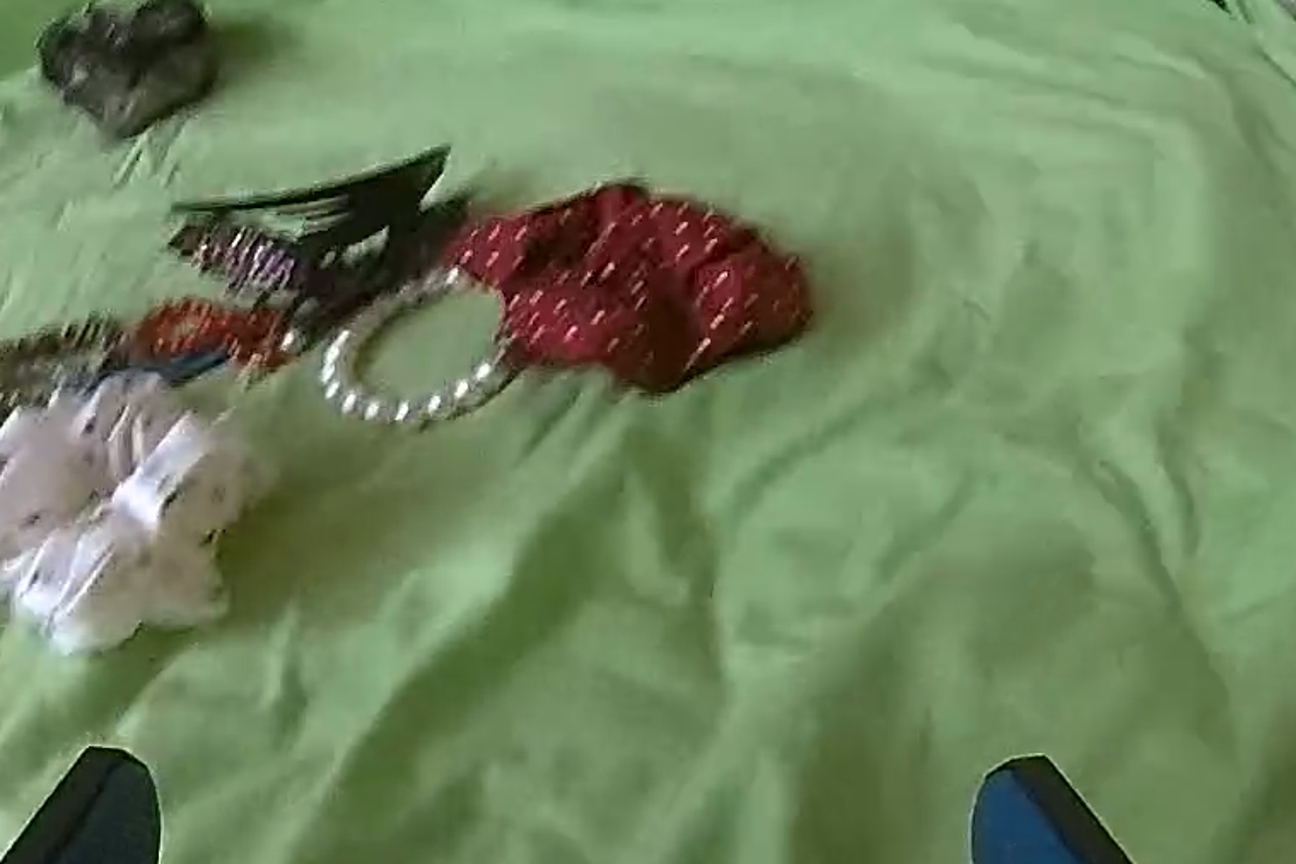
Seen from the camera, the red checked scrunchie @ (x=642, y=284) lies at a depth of 27.0 centimeters.
